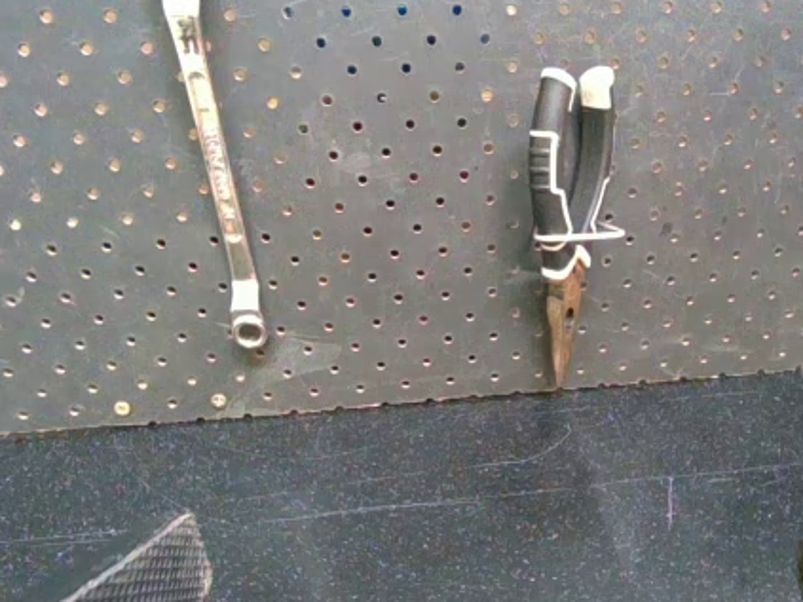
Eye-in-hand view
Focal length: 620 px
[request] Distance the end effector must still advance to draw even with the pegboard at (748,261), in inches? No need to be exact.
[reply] Approximately 11in.
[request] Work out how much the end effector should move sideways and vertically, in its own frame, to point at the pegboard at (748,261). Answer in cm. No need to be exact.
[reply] It's 14cm to the right and 6cm down in the gripper's frame.
